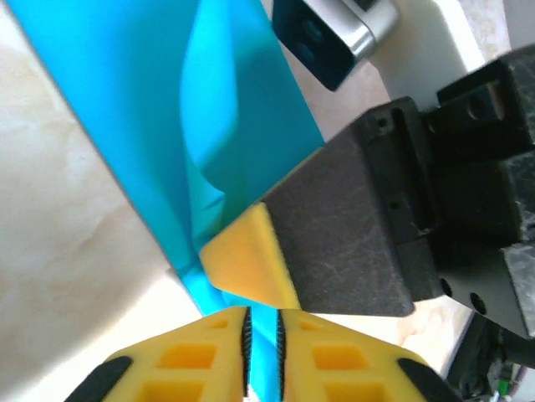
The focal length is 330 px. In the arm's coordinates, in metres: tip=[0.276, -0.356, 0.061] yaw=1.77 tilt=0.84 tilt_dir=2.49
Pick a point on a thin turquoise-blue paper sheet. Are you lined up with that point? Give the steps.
Thin turquoise-blue paper sheet: pixel (182, 92)
Going straight down, the gripper lands at: (189, 296)
Offset right in the picture: about -0.007 m
Offset up in the picture: about 0.079 m
Picture right, in the arm's axes = (cos(yaw), sin(yaw)) = (cos(1.77), sin(1.77)) = (-0.198, 0.980)
Picture up, in the arm's axes = (-sin(yaw), cos(yaw)) = (-0.980, -0.198)
Move = offset right * picture right + offset up * picture up = -0.007 * (-0.198, 0.980) + 0.079 * (-0.980, -0.198) = (-0.076, -0.023) m
Goal = tip + move = (0.276, -0.356) + (-0.076, -0.023) = (0.200, -0.379) m
Distance to move = sqrt((-0.076)^2 + (-0.023)^2) = 0.079 m
Lined up (within 0.02 m)? 0.079 >= 0.02, so no
